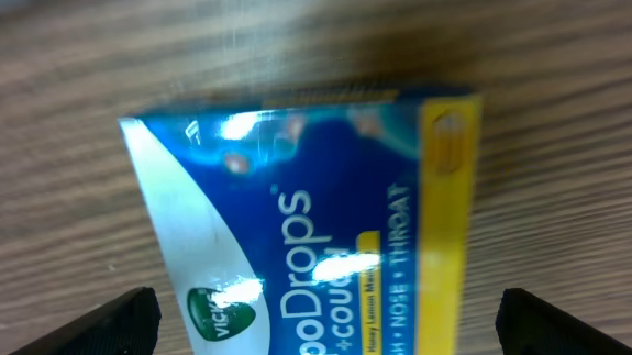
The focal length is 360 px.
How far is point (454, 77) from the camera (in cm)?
9.9
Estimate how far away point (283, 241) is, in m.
0.091
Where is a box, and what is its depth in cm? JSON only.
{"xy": [308, 184], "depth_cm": 8.5}
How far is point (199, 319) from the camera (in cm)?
10.1
